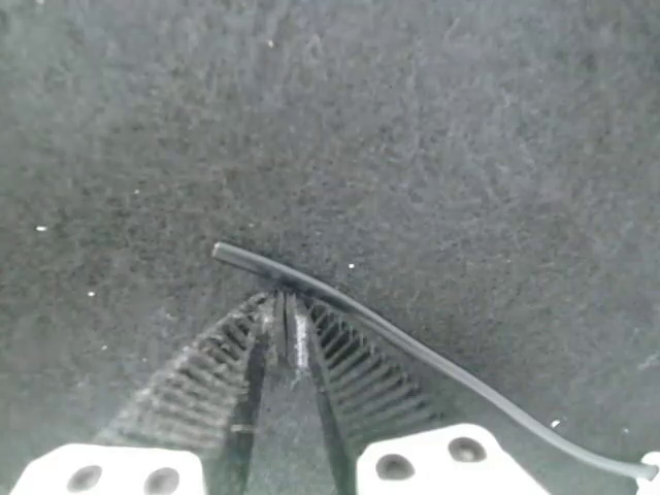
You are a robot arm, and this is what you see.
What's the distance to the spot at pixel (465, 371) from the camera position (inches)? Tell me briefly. 5.0 inches or so.
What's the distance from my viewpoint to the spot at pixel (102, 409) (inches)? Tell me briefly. 4.9 inches from the camera.
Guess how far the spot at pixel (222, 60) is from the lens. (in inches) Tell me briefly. Around 3.9 inches.
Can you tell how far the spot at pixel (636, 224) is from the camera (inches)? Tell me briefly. It's roughly 4.6 inches from the lens.
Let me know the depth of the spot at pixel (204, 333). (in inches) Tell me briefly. The camera is 4.6 inches from the spot at pixel (204, 333).
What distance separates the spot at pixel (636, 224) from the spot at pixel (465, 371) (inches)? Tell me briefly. Estimated: 2.2 inches.
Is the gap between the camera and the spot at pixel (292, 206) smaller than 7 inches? Yes.
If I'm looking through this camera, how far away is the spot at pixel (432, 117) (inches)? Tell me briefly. The depth is 4.1 inches.
